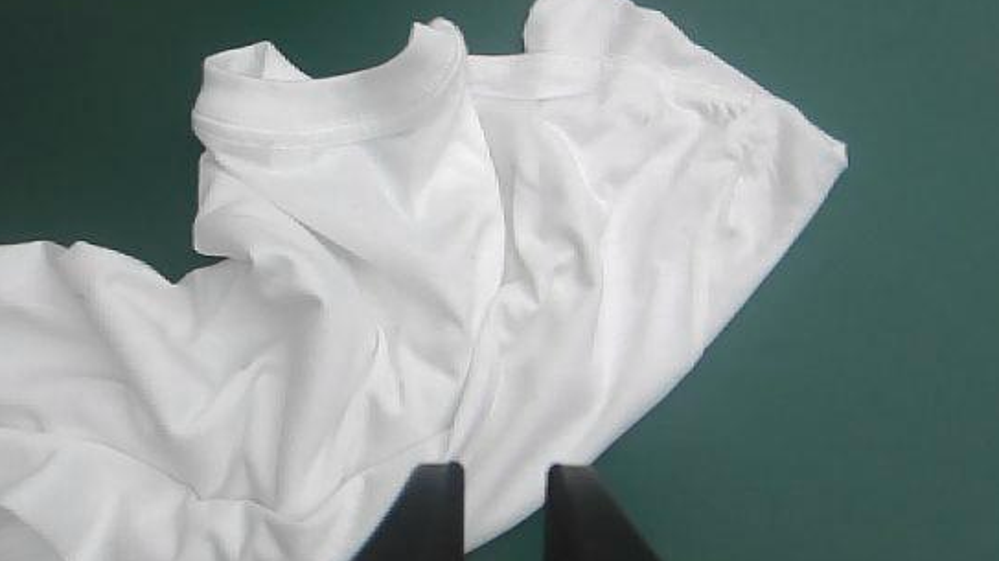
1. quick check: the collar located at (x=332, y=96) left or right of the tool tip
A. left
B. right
A
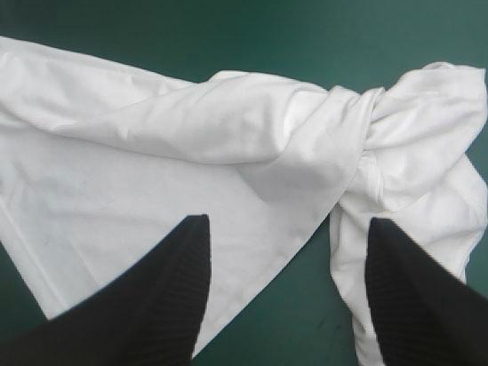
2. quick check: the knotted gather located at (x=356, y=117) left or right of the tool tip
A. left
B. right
B
